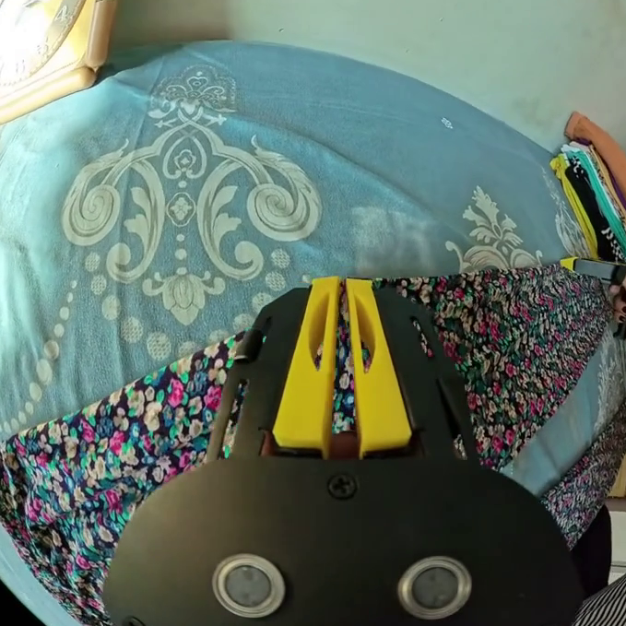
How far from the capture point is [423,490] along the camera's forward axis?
0.153ft

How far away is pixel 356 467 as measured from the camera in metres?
0.053

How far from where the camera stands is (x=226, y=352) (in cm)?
17.3

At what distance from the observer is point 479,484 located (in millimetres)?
44

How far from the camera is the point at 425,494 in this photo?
46 millimetres

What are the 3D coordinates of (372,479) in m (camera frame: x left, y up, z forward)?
(-0.012, -0.037, 0.050)

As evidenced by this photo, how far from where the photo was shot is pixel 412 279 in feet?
0.742

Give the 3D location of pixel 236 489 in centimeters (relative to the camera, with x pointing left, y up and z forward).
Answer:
(1.8, -4.0, 5.1)

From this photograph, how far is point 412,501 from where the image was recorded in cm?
4.5

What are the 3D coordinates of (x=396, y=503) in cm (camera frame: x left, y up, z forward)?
(-1.7, -4.2, 4.5)

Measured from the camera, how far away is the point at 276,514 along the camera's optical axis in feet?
0.150

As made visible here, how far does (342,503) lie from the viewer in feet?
0.155
